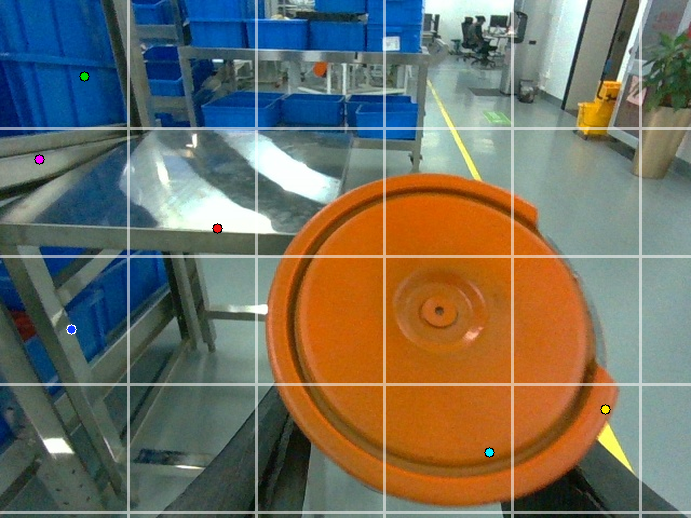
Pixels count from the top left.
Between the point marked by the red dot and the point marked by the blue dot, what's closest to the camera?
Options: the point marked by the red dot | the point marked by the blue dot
the point marked by the red dot
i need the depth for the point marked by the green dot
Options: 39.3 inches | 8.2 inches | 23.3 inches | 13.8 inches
39.3 inches
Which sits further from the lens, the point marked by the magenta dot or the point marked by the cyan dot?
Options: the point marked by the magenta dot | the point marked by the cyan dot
the point marked by the magenta dot
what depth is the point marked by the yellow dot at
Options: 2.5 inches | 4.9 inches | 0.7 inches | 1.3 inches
2.5 inches
